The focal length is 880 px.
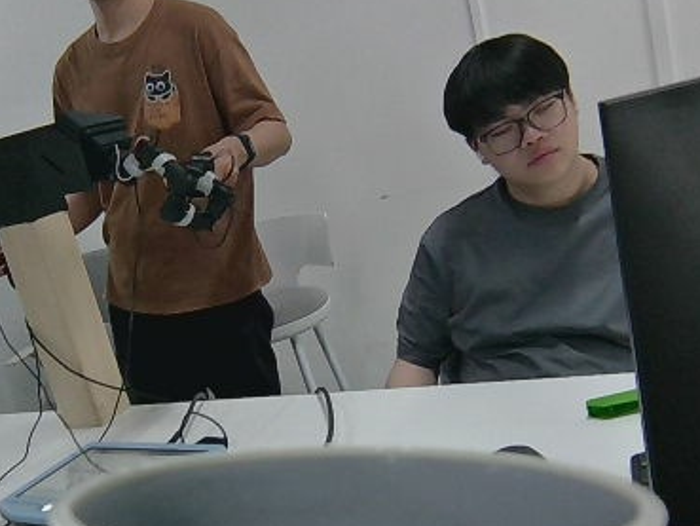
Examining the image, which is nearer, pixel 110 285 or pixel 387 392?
pixel 387 392

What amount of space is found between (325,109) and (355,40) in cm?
21.6

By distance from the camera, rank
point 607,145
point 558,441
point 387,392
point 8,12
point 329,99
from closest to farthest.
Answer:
point 607,145 → point 558,441 → point 387,392 → point 329,99 → point 8,12

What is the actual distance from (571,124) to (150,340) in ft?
3.325

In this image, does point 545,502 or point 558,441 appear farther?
point 558,441

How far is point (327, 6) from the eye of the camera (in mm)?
2545

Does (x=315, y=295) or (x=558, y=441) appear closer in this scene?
(x=558, y=441)

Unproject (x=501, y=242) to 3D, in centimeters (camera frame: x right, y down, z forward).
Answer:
(25.1, -3.4, 149.5)

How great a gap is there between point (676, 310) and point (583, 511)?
0.486 m

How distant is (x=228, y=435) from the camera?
1.373 m

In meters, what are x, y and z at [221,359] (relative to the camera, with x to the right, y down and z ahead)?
(-0.288, 0.216, 1.937)

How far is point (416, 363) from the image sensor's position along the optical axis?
1602 mm

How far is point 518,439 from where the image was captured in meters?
1.136

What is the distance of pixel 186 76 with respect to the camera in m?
1.886

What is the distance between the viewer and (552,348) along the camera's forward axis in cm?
143.3

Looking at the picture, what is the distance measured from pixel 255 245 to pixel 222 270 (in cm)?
12.1

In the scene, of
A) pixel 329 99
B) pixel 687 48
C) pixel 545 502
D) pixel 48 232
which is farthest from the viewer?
pixel 329 99

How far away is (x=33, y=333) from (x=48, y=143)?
371 millimetres

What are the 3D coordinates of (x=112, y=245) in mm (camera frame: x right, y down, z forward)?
(-537, -40, 1956)

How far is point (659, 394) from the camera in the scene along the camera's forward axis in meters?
0.602

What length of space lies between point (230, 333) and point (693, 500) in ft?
4.607

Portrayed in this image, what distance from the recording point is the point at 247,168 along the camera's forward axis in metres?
1.861

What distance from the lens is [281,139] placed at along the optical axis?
1.926 meters
